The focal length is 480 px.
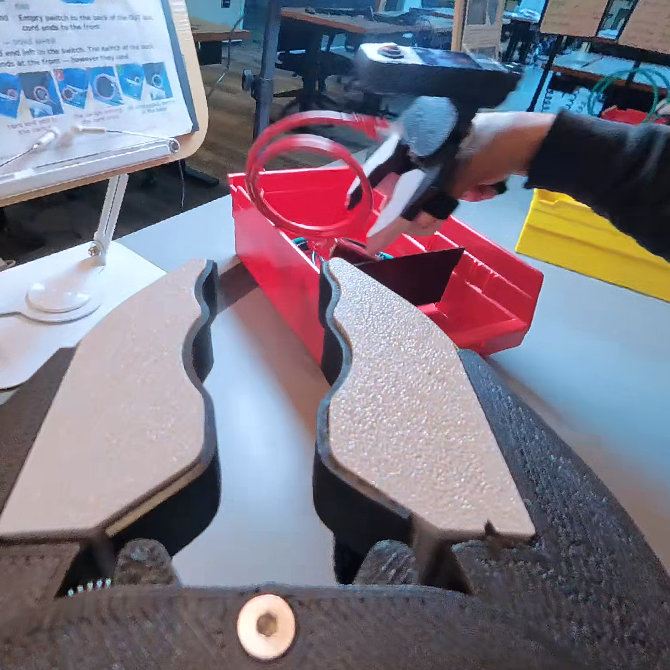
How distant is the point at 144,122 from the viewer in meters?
0.401

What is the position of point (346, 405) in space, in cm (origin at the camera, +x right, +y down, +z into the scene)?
(0.1, 1.1, 8.4)

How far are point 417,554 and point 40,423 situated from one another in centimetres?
6.0

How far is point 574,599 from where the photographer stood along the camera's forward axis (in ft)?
0.208

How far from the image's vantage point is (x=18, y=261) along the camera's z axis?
61.91 inches

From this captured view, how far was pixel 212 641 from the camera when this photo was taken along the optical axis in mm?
50

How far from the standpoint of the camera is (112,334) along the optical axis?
92mm

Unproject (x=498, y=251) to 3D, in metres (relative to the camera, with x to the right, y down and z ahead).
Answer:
(0.157, -0.088, 0.502)

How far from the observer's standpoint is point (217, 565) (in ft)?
1.010

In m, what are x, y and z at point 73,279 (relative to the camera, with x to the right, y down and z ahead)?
(-0.283, -0.062, 0.478)

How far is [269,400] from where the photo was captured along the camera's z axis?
0.422 m

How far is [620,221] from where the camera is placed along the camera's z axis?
43.2 centimetres

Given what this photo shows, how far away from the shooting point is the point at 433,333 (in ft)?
0.335
